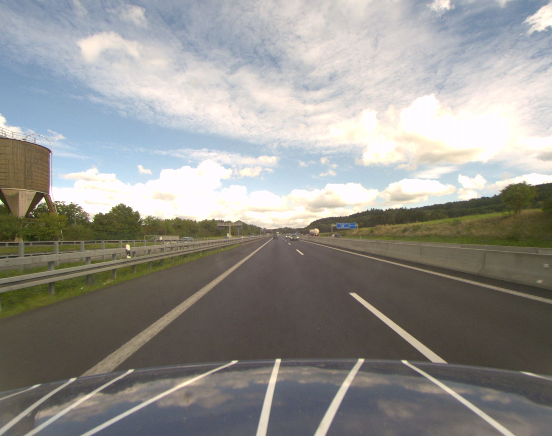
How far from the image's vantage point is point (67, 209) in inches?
2232

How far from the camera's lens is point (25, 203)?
34.8 meters

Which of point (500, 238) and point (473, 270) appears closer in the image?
point (473, 270)

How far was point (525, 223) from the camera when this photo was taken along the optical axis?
27698 mm

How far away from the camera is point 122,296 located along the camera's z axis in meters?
7.00

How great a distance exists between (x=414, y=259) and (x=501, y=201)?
102ft

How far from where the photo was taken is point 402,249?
12852 millimetres

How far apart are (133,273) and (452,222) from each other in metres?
47.2

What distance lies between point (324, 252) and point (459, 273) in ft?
38.2

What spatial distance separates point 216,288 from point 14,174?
145 ft

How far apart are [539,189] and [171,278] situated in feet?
136

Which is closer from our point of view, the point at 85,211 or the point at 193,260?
the point at 193,260

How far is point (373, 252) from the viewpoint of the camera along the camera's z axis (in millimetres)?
16402

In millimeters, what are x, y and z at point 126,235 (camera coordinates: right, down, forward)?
(-44257, 5243, 73174)

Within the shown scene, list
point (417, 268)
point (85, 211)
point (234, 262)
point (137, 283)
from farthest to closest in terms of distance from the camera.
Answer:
point (85, 211) > point (234, 262) > point (417, 268) > point (137, 283)

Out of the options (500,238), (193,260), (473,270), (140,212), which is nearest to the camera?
(473,270)

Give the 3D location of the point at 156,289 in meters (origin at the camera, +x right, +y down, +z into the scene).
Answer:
(-3.89, 2.34, 7.85)

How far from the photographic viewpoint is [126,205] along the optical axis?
75273 millimetres

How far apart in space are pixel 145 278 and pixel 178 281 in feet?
6.01

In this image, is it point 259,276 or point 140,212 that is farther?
point 140,212

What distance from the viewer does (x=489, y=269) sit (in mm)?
7437

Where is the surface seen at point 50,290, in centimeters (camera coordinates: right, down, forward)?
(-635, 205, 684)

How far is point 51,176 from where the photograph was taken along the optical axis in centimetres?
3936
